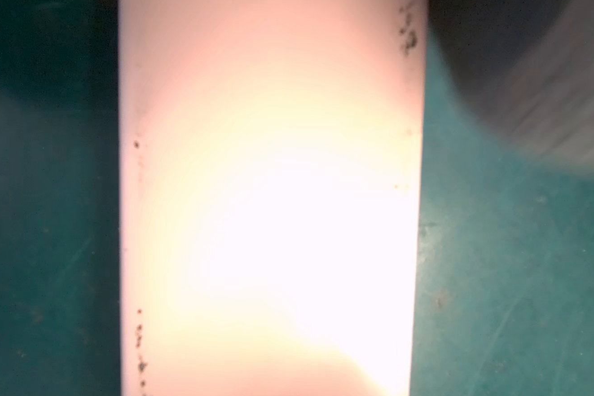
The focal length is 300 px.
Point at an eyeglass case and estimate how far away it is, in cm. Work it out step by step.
Location: (270, 226)
Endpoints: (121, 215), (417, 215)
Apparent span = 417 − 121 = 296 px
True span ≈ 7.0 cm
Distance = focal length × true span ÷ apparent span = 300 × 7.0 ÷ 296 = 7.1 cm
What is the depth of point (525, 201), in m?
0.12
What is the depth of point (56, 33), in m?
0.08
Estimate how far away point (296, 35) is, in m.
0.07
